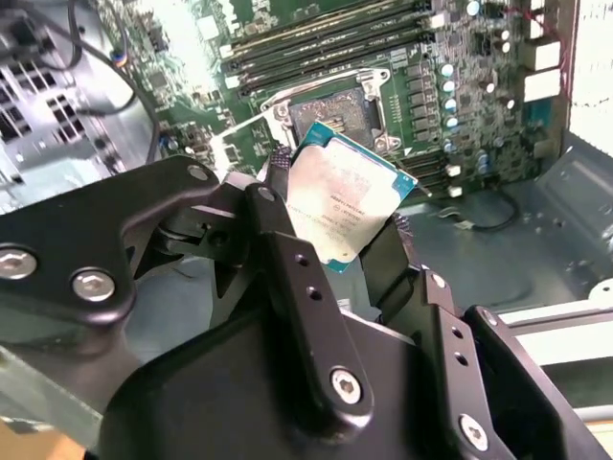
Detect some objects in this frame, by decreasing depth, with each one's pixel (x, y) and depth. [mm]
- black cable: [93, 112], 325 mm
- black cable: [453, 213], 322 mm
- green motherboard: [430, 87], 289 mm
- black cable: [77, 53], 274 mm
- black cable: [119, 23], 274 mm

